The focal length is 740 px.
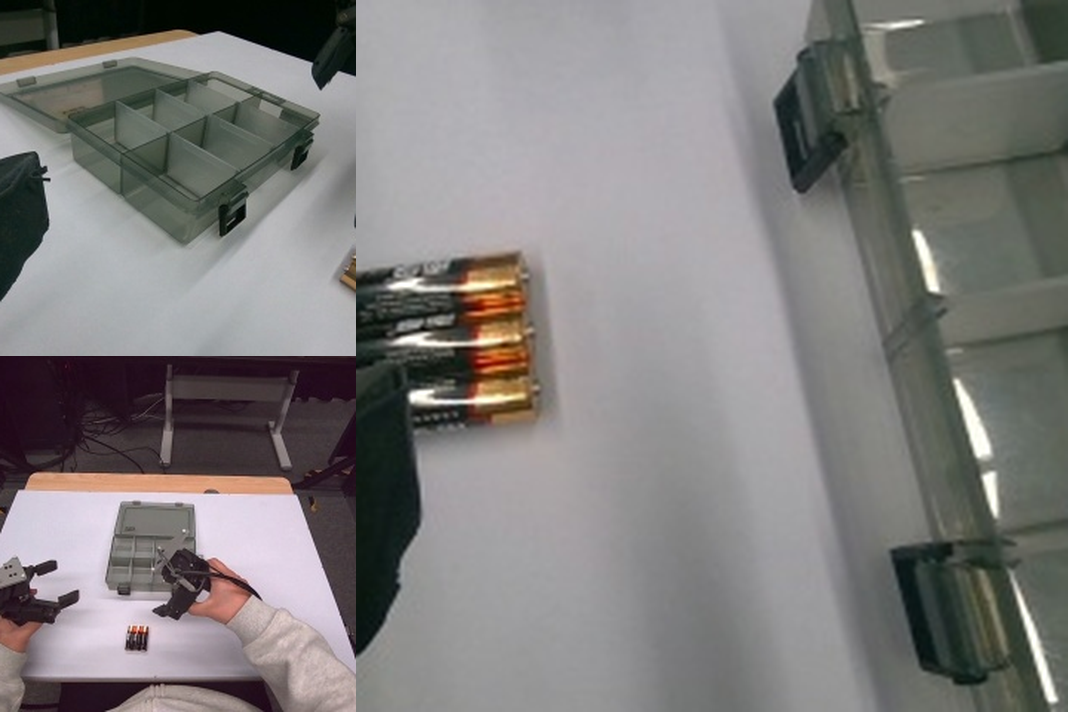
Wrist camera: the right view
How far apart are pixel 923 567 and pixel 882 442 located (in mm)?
38

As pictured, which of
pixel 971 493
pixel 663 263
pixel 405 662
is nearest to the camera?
pixel 971 493

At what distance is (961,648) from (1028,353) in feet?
0.26

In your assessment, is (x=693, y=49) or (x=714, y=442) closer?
(x=714, y=442)

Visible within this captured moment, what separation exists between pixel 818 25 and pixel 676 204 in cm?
5.8

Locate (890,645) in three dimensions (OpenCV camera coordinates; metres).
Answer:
(0.041, 0.067, 0.173)

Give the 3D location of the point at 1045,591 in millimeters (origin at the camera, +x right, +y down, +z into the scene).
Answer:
(78, 55, 176)

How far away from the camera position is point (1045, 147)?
0.20 meters

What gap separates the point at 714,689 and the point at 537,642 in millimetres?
42

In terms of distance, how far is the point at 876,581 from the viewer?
17.6 centimetres

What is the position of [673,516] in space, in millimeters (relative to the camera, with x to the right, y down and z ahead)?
(-10, 39, 177)

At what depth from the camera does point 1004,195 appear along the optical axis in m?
0.20

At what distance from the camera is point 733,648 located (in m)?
0.17

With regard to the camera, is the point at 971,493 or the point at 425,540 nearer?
the point at 971,493

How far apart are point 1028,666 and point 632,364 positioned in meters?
0.11

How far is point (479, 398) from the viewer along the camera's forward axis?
0.555ft

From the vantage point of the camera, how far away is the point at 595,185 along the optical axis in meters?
0.20

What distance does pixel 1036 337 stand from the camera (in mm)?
191

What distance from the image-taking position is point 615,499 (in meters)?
0.18

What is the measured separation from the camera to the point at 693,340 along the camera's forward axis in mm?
188

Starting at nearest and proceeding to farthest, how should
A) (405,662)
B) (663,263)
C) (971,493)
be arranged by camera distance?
(971,493)
(405,662)
(663,263)

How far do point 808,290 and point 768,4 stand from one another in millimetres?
88
